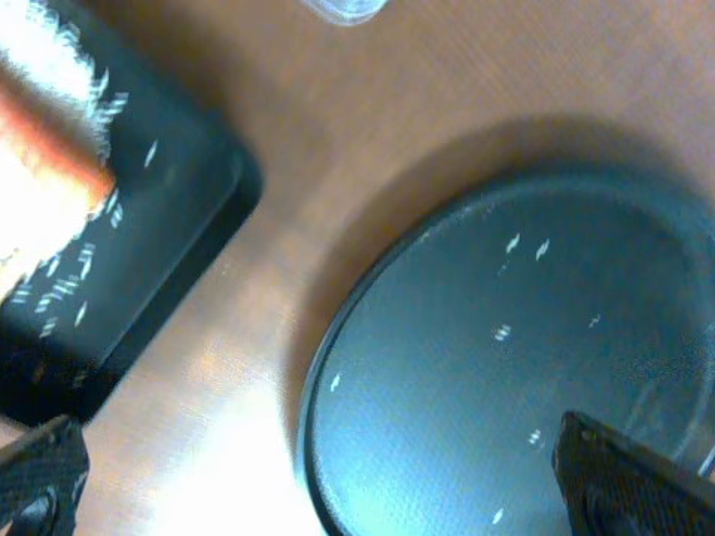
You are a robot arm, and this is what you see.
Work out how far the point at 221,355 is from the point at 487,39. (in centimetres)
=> roughly 24.8 centimetres
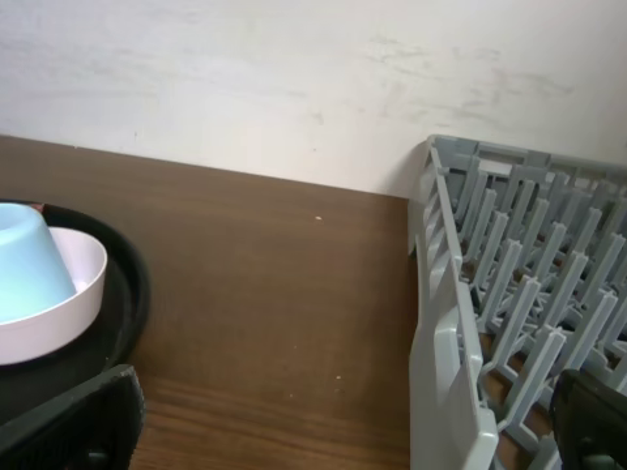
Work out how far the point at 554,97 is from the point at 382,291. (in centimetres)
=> roughly 34.8 centimetres
